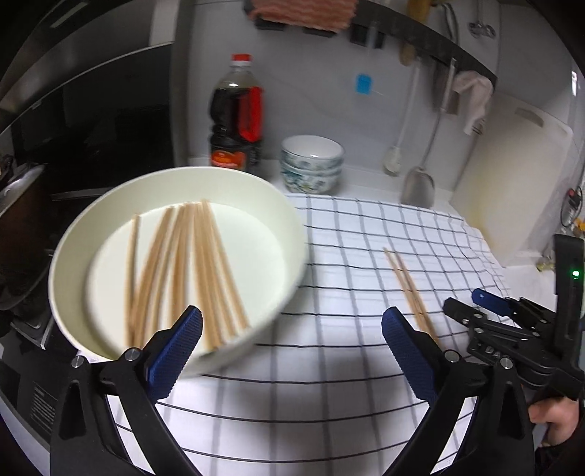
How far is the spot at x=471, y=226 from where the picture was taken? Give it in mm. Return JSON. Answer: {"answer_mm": 461}
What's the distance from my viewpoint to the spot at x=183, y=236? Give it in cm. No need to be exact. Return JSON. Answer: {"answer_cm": 26}
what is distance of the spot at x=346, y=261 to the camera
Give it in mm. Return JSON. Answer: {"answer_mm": 309}
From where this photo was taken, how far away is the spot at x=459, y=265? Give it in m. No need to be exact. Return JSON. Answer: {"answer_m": 0.33}
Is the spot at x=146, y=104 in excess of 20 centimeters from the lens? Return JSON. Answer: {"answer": true}
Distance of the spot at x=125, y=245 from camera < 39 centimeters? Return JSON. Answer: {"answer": true}
